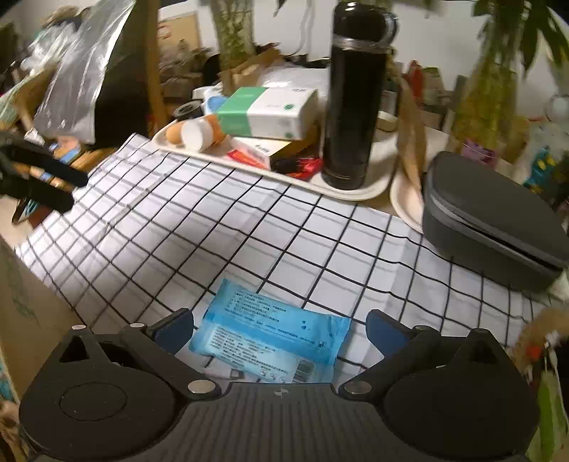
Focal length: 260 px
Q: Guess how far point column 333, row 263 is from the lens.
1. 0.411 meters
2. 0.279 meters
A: 2
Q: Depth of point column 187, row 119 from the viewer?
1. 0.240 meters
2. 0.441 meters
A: 2
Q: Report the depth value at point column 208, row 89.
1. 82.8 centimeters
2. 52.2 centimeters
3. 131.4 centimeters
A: 2
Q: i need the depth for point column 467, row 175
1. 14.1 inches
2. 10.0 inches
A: 2
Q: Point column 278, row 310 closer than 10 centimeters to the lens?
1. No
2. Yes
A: 1
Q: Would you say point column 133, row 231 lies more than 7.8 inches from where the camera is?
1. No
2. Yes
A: 2
